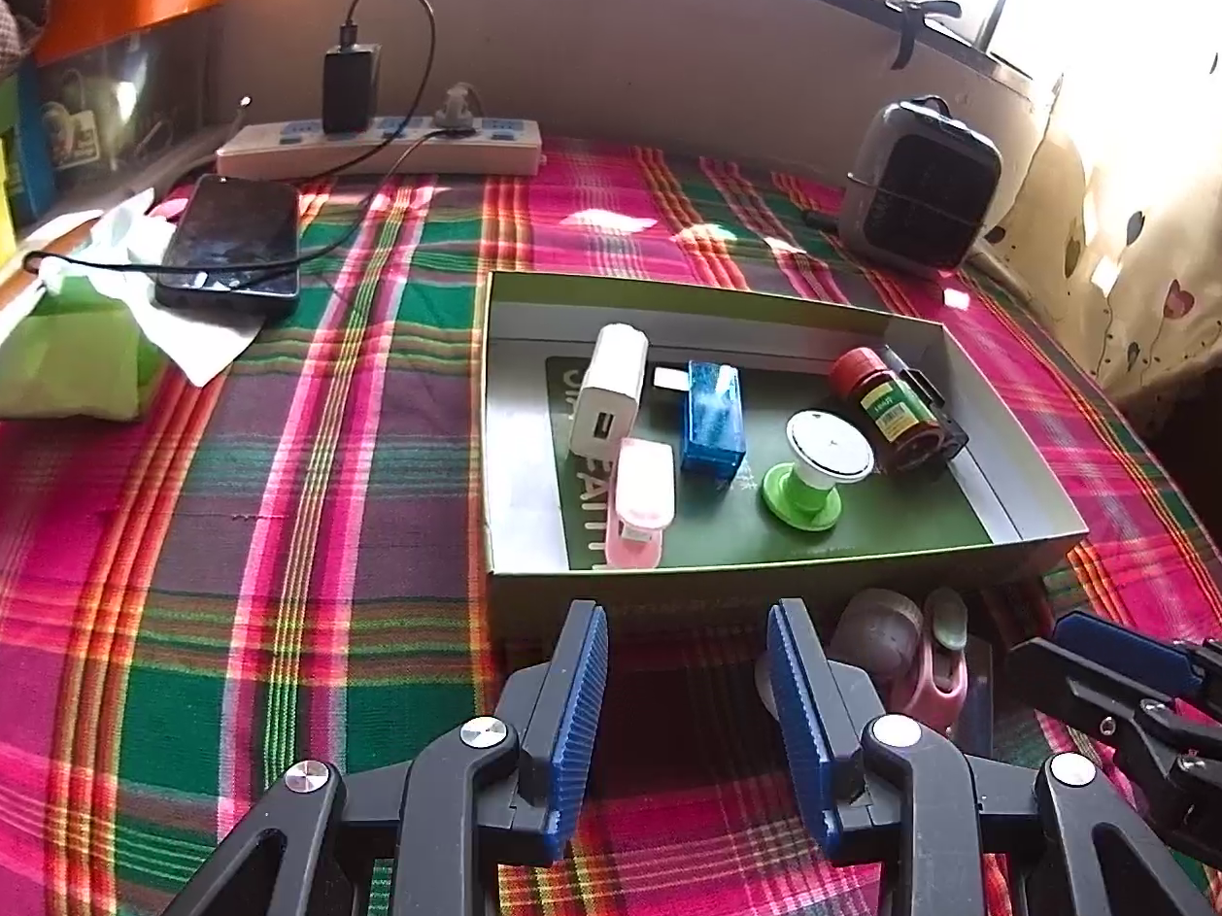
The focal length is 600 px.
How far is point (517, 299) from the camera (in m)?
0.243
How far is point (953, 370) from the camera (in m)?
0.303
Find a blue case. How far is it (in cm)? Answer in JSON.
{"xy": [712, 417], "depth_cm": 23.0}
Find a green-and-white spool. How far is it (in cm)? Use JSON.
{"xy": [815, 469], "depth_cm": 20.0}
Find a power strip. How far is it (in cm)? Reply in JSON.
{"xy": [384, 143], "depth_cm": 34.4}
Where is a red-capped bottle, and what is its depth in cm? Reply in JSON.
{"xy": [883, 395], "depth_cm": 25.2}
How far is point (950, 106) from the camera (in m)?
0.548
